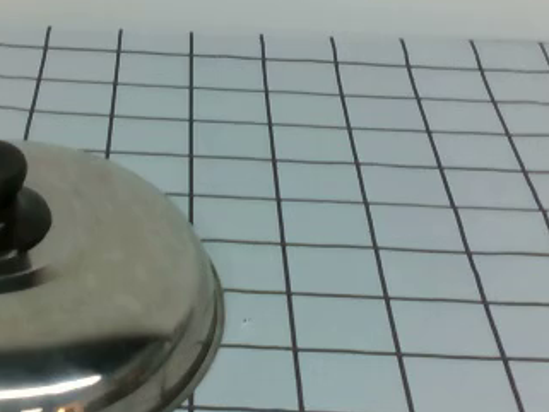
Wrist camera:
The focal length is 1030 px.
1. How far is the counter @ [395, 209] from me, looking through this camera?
22.6 inches
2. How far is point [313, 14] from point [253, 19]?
1.6 inches
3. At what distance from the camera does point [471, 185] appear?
23.8 inches
